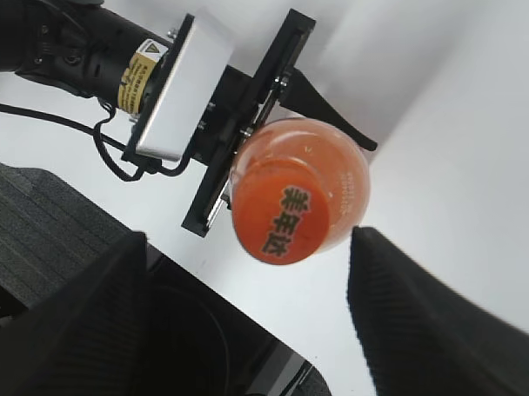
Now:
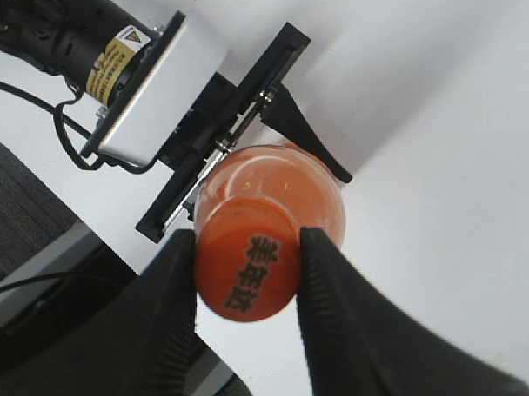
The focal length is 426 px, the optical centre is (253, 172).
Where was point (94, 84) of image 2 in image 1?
[124, 98]
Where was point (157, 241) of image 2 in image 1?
[203, 236]
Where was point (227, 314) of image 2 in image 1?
[264, 259]
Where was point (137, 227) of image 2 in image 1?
[183, 225]
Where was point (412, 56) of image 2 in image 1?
[421, 20]
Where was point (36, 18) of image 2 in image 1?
[65, 48]
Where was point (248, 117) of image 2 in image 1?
[267, 104]
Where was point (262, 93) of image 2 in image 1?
[277, 79]
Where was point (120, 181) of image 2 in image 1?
[162, 191]
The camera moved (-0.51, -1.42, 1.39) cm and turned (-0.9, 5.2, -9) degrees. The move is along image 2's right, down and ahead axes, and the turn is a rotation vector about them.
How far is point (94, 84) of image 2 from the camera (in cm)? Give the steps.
In image 1: (124, 98)
Lens distortion: small
With the camera's turn undone = (124, 98) rotated by (0.9, -5.2, 9) degrees = (95, 66)
Disparity in y = 66 - 84 = -18 px
Pixels from centre = 66 - 172 = -106 px
Depth = (focal length · move down - pixels from centre · move ahead) / disparity = (426 · (-1.42) - (-106) · 1.39) / (-18) = (-604.92 - (-147.34)) / (-18) = -457.58 / (-18) = 25.4 cm
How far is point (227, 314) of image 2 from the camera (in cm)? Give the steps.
In image 1: (264, 259)
Lens distortion: small
With the camera's turn undone = (264, 259) rotated by (0.9, -5.2, 9) degrees = (212, 250)
Disparity in y = 250 - 314 = -64 px
Pixels from centre = 250 - 172 = 78 px
Depth = (focal length · move down - pixels from centre · move ahead) / disparity = (426 · (-1.42) - 78 · 1.39) / (-64) = (-604.92 - 108.42) / (-64) = -713.34 / (-64) = 11.1 cm
